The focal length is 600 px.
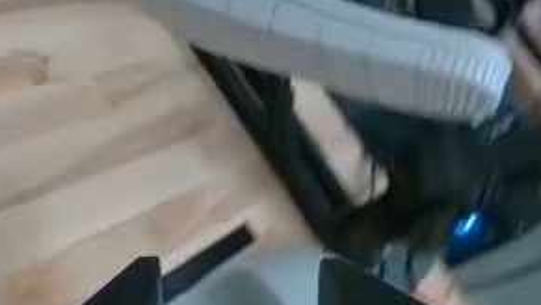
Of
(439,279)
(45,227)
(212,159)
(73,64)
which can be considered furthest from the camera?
(439,279)

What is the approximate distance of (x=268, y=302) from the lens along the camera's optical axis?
25.5 centimetres

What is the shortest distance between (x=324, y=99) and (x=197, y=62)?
0.202 metres

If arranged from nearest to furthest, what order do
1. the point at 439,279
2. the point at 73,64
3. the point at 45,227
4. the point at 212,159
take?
the point at 45,227, the point at 73,64, the point at 212,159, the point at 439,279

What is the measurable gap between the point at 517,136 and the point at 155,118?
32.9cm

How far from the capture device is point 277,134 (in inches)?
25.01

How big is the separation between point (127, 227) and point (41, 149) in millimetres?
92

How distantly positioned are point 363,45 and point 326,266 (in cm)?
22.0

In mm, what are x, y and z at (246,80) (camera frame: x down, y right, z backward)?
(-78, -28, -666)

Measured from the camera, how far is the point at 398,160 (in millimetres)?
599

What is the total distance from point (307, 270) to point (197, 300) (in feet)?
0.175

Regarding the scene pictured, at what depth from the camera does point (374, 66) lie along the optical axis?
31.7 cm

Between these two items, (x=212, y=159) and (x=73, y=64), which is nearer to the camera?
(x=73, y=64)

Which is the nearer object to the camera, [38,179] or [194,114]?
[38,179]

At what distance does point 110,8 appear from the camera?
60.2cm

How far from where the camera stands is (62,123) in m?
0.487

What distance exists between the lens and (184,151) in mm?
569

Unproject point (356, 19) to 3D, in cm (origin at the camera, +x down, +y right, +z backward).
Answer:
(-6.7, 4.2, -31.4)

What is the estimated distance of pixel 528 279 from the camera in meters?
2.948

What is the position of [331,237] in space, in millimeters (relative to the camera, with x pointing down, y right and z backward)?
(88, 62, -640)

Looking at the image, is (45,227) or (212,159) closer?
(45,227)

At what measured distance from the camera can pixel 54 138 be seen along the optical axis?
18.68 inches

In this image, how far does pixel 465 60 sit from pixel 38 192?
30.8 centimetres
